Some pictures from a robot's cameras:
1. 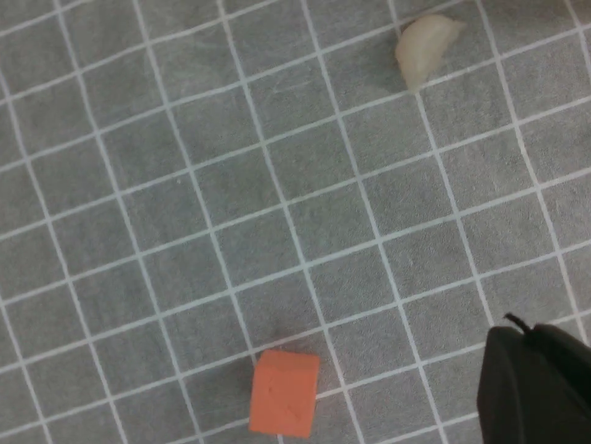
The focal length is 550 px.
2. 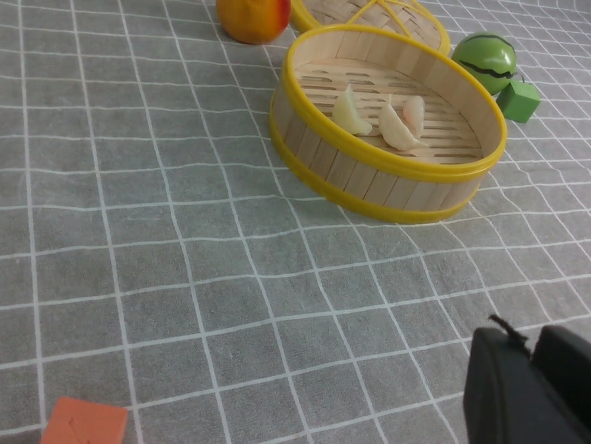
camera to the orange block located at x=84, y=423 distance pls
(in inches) 11.0
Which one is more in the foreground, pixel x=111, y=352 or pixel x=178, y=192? pixel x=111, y=352
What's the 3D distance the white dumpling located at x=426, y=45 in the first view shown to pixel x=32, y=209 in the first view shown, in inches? 10.4
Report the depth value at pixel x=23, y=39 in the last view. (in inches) 21.2
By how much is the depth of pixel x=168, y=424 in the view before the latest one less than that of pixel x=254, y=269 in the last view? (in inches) 2.8
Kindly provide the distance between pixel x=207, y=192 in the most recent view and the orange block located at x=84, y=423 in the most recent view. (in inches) 8.8
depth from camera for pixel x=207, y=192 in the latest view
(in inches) 18.3
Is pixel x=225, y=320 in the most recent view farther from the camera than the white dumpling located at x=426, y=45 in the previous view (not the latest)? yes
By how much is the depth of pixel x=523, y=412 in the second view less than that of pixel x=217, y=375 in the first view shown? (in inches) 10.3
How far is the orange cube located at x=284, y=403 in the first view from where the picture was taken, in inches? 12.1
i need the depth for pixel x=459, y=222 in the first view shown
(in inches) 13.0
